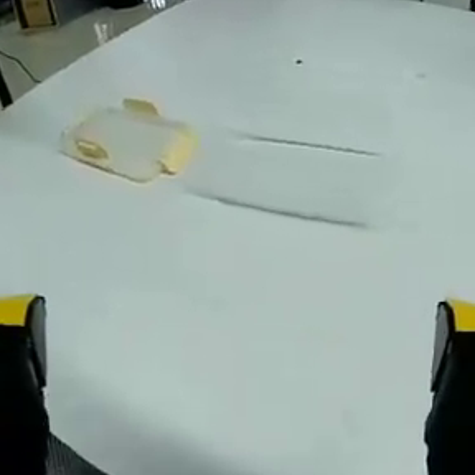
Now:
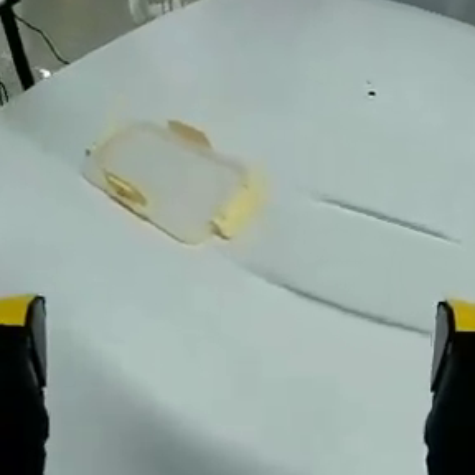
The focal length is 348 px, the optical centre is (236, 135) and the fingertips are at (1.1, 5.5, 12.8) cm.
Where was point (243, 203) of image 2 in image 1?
[185, 148]
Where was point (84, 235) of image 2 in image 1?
[59, 188]
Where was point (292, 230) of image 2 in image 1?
[226, 161]
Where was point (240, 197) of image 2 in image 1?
[183, 144]
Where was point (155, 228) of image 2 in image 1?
[115, 175]
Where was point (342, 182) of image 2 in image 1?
[272, 124]
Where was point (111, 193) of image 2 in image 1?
[79, 157]
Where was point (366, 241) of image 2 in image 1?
[292, 162]
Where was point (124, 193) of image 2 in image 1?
[90, 153]
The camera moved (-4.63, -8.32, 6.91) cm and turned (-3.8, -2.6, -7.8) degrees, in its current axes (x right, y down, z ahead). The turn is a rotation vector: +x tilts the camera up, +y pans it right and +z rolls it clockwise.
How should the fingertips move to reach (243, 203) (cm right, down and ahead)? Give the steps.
In image 1: (185, 148)
Lens distortion: small
Without the rotation = (185, 148) rotated by (3.8, 2.6, 7.8) degrees = (201, 119)
Shift in y = 119 − 203 = -84 px
Pixels from centre = 119 − 135 = -16 px
Depth = (focal length × move down − pixels from centre × move ahead) / shift = (348 × (-8.32) − (-16) × 6.91) / (-84) = (-2895.36 − (-110.56)) / (-84) = -2784.8 / (-84) = 33.2 cm
Right of the camera = (x − centre x) × depth / focal length = (243 − 236) × 33.2 / 348 = 0.7 cm
Down from the camera = (y − centre y) × depth / focal length = (203 − 135) × 33.2 / 348 = 6.5 cm
Offset = (right, down, depth) − fingertips = (0.7, 6.5, 33.2) − (1.1, 5.5, 12.8) = (-0.4, 1.0, 20.4) cm
If I closed now, would that point be between the fingertips? no
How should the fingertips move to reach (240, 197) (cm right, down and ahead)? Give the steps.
In image 1: (183, 144)
Lens distortion: small
Without the rotation = (183, 144) rotated by (3.8, 2.6, 7.8) degrees = (200, 115)
Shift in y = 115 − 197 = -82 px
Pixels from centre = 115 − 135 = -20 px
Depth = (focal length × move down − pixels from centre × move ahead) / shift = (348 × (-8.32) − (-20) × 6.91) / (-82) = (-2895.36 − (-138.2)) / (-82) = -2757.16 / (-82) = 33.6 cm
Right of the camera = (x − centre x) × depth / focal length = (240 − 236) × 33.6 / 348 = 0.4 cm
Down from the camera = (y − centre y) × depth / focal length = (197 − 135) × 33.6 / 348 = 6.0 cm
Offset = (right, down, depth) − fingertips = (0.4, 6.0, 33.6) − (1.1, 5.5, 12.8) = (-0.7, 0.5, 20.8) cm
If I closed now, would that point be between the fingertips? no
